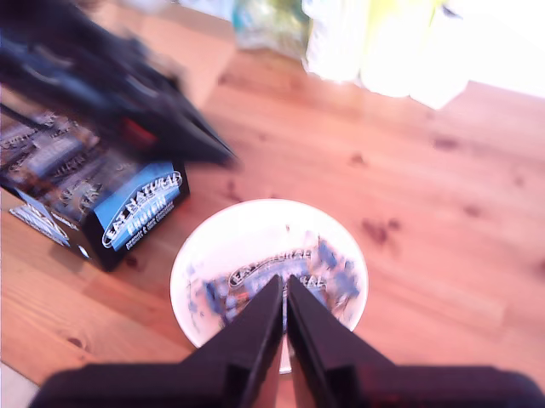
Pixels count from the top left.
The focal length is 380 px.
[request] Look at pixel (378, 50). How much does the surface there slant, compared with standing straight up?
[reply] 0 deg.
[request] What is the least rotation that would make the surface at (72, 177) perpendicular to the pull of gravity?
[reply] 20 deg.
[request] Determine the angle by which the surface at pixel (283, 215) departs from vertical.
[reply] 34 deg.
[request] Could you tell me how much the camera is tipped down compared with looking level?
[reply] 47 deg.
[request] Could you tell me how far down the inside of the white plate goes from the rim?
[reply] 31 mm.
